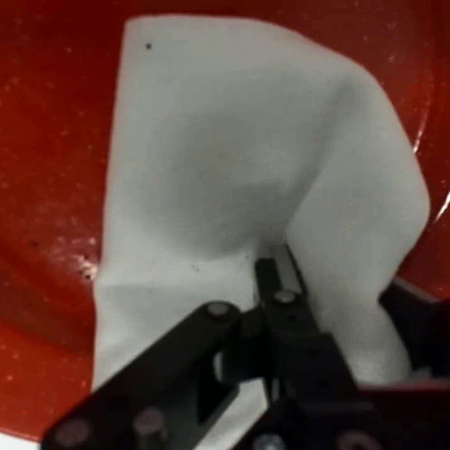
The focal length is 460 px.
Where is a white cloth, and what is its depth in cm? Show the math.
Pixel: (261, 154)
Endpoints: (107, 195), (420, 231)
Size in pixels = √((420 - 107)² + (231 - 195)²) = 315 px
True size ≈ 10.3 cm
Distance from the camera = focal length · true size / size in pixels = 460 · 10.3 / 315 = 15.0 cm
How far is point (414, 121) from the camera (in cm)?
18.1
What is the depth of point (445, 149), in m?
0.18
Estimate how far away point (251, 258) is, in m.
0.16
